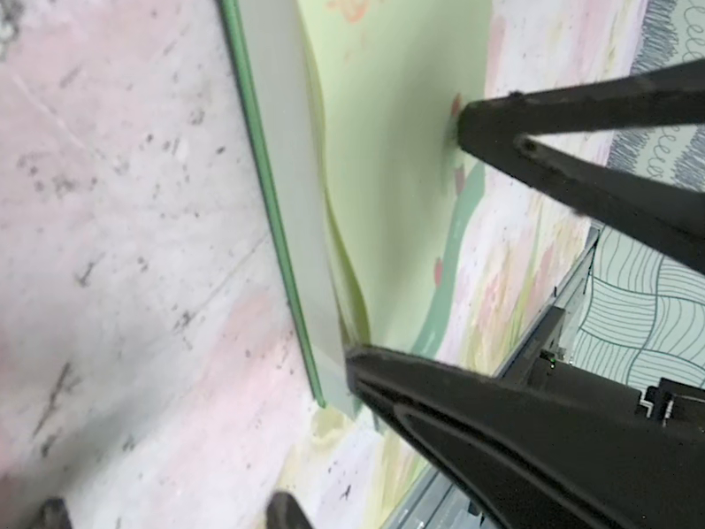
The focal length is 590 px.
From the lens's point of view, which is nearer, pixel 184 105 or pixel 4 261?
pixel 4 261

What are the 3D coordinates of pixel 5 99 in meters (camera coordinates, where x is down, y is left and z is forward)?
(-0.018, 0.040, 0.061)

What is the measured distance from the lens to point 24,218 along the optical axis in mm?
68

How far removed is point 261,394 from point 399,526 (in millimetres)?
176

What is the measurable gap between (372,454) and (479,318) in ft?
0.394

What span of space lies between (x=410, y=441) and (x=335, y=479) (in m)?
0.073

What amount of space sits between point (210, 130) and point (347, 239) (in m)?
0.041

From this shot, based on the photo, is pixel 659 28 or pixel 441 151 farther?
pixel 659 28

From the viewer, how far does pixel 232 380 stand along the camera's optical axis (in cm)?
12.9

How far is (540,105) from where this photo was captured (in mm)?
165

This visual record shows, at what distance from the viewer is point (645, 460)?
0.109m

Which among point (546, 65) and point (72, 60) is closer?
point (72, 60)

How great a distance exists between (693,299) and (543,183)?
62.0 cm

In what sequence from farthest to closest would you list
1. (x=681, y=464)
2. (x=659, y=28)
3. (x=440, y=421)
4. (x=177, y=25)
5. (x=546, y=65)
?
(x=659, y=28), (x=546, y=65), (x=440, y=421), (x=681, y=464), (x=177, y=25)

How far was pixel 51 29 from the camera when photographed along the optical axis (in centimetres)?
6.4

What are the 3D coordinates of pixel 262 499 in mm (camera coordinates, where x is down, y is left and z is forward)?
(56, 25, 160)

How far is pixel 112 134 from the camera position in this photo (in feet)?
0.256

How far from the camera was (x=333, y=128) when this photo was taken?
112mm

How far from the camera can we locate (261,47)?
0.315ft

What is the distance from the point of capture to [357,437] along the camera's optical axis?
0.216m

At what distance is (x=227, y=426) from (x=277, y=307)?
0.027m

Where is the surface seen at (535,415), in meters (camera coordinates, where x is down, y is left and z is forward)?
(0.023, -0.028, 0.118)

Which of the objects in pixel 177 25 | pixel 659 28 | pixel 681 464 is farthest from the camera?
pixel 659 28
